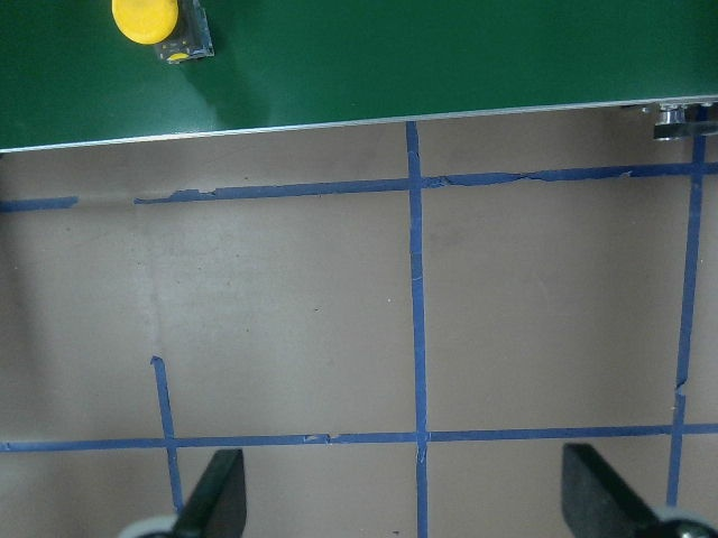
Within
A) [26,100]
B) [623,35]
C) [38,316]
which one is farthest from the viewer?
[38,316]

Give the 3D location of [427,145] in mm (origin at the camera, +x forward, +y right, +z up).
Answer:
(445, 57, 106)

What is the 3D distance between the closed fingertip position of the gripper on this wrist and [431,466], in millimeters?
373

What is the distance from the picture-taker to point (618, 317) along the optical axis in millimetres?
467

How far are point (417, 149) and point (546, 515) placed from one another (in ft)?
1.23

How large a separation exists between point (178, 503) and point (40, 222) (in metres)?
0.30

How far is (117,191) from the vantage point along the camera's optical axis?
464 mm

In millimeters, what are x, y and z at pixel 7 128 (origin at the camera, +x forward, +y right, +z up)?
(384, -262, 105)

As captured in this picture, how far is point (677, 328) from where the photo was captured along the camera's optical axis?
18.39 inches

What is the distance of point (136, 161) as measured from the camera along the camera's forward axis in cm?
45.8

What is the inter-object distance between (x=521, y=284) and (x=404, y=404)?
0.15m

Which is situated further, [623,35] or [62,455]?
[62,455]

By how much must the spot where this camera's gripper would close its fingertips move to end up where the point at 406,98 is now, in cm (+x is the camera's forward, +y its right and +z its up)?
(20.6, 2.0, 17.8)

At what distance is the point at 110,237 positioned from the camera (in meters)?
0.47

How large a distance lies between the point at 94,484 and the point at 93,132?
35.6 cm

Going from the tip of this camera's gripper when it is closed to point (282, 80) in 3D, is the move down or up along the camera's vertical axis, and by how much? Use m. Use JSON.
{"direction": "up", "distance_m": 0.191}

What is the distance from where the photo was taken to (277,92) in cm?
37.1

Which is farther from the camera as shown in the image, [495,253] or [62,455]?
[62,455]

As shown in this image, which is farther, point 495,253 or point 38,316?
point 38,316

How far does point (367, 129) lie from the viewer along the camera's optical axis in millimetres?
444

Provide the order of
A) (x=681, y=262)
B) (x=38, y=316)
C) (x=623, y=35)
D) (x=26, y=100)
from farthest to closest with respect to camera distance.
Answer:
(x=38, y=316) → (x=681, y=262) → (x=26, y=100) → (x=623, y=35)

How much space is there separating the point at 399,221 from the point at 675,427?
1.062 ft

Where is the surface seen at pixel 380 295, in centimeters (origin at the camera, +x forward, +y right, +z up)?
(47.3, 1.8, -2.4)

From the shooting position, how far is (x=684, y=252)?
453 millimetres

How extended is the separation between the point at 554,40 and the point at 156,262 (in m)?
0.37

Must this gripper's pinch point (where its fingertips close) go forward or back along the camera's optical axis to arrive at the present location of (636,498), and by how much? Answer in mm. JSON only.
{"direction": "back", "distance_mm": 45}

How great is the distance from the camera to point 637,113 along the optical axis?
432 mm
